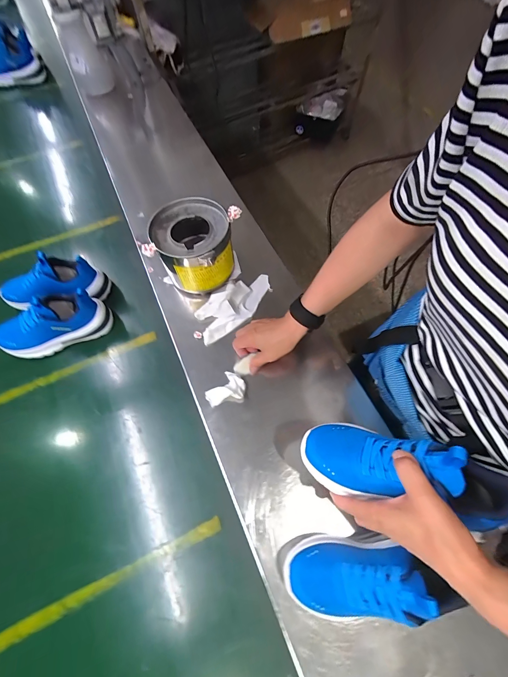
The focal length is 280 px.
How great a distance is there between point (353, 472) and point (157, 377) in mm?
373

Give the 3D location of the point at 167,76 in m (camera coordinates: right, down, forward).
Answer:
(-0.375, -1.134, 1.220)

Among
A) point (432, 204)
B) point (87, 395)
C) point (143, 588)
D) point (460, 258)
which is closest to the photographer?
point (460, 258)

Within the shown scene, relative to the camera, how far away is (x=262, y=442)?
44.7 cm

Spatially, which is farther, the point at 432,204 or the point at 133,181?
the point at 133,181

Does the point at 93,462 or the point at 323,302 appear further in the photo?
the point at 93,462

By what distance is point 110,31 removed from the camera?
82.9 cm

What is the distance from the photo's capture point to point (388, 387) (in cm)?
49.9

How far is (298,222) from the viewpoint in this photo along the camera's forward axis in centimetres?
156.0

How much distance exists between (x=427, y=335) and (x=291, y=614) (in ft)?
1.27

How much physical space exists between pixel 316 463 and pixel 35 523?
43.8 cm

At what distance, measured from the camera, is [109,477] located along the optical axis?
1.485ft

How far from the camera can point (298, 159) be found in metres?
1.69

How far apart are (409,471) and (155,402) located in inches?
15.97

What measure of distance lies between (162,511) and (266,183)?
1722 mm

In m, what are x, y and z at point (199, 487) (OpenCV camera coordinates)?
(-0.085, 0.236, 0.444)

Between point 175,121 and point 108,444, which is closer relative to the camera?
point 108,444

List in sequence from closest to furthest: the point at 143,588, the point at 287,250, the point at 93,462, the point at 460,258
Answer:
the point at 460,258 → the point at 143,588 → the point at 93,462 → the point at 287,250

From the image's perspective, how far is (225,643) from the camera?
0.37m

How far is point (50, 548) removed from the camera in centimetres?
41.3

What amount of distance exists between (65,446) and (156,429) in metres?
0.15

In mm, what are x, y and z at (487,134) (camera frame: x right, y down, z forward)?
(152, -132, 183)

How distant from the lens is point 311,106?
5.229 feet
